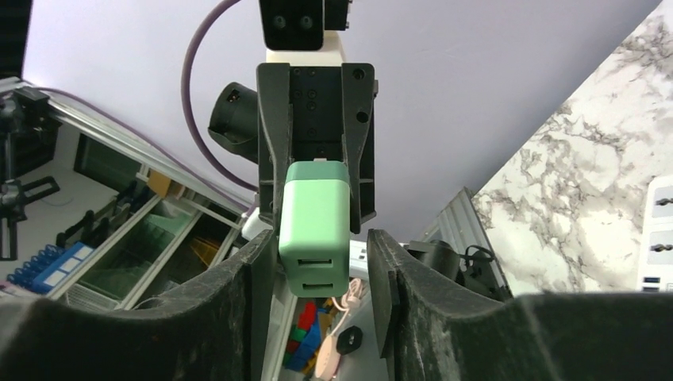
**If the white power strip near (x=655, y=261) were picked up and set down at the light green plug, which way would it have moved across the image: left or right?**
left

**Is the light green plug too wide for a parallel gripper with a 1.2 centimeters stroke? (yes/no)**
yes

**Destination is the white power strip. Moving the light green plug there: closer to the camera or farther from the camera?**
farther

